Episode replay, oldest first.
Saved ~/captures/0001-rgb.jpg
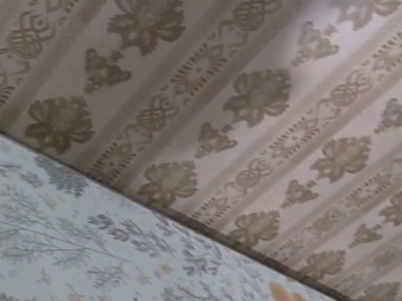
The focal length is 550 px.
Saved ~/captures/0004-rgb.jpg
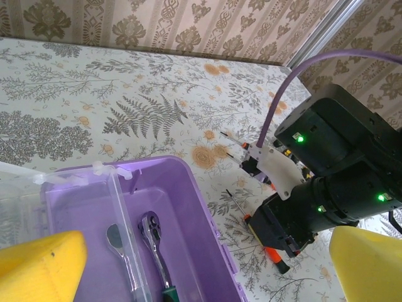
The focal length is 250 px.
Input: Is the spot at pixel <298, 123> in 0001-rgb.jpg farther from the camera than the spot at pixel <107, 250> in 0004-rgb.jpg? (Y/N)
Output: Y
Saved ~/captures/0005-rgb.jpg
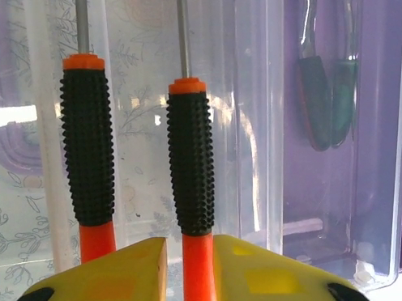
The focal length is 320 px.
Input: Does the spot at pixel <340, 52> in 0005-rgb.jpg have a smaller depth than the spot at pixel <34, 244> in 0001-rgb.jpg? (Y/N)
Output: Y
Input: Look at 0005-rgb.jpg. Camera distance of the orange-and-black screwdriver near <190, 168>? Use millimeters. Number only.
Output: 90
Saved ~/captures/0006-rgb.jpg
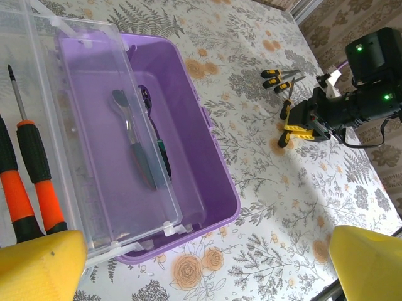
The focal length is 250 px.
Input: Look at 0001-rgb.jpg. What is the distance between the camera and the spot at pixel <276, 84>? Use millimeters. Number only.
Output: 545
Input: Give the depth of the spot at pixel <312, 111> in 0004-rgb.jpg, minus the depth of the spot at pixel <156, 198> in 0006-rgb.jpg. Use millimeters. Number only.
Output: -105
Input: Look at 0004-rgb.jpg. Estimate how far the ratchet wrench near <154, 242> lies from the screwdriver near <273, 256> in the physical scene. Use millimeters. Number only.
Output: 180
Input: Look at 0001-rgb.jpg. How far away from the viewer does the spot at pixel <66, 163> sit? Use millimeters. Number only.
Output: 555
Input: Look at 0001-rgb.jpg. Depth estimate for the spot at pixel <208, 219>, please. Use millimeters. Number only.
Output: 650
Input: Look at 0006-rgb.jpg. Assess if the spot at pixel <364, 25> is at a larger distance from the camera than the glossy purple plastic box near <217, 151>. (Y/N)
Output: Y
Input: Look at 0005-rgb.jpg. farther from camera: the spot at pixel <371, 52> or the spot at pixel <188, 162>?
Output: spot at pixel <371, 52>
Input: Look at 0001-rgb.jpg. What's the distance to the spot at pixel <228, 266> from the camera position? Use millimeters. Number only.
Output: 615
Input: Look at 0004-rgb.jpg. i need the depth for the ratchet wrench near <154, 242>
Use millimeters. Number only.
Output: 285
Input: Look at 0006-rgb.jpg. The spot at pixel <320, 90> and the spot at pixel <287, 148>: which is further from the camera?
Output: spot at pixel <287, 148>
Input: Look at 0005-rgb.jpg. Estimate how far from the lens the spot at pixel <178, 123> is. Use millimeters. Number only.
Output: 90
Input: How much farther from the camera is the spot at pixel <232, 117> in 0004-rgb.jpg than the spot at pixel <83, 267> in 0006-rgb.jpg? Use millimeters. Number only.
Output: 419
